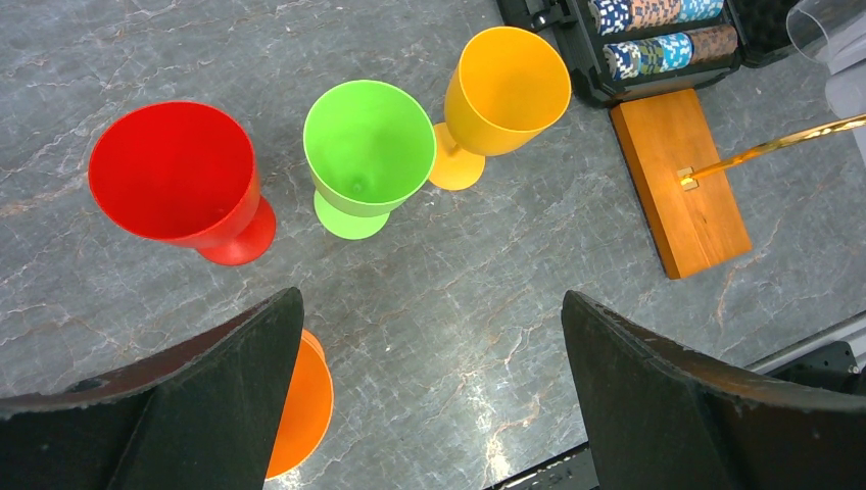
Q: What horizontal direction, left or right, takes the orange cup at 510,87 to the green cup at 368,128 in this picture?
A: left
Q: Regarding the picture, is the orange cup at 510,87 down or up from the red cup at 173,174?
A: up
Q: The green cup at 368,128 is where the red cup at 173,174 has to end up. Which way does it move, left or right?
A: right
